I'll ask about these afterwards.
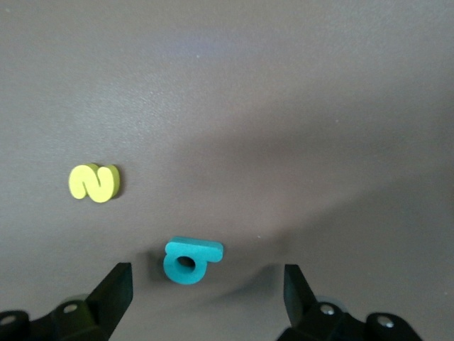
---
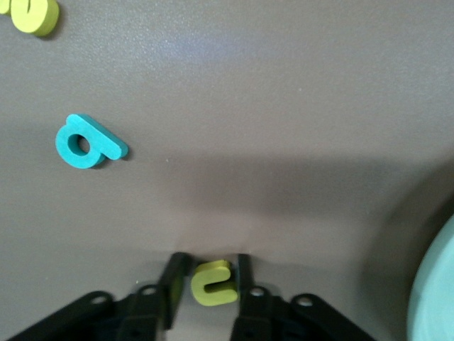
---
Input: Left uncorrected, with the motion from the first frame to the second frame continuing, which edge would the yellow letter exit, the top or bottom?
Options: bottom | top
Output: bottom
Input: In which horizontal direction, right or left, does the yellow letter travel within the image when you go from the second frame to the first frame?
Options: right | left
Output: left
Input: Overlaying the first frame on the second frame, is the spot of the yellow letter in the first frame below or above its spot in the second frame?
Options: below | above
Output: above
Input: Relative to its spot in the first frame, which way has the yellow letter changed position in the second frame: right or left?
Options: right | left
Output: right
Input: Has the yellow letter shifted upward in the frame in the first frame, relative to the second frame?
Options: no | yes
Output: yes
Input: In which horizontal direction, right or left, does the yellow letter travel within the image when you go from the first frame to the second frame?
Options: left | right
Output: right
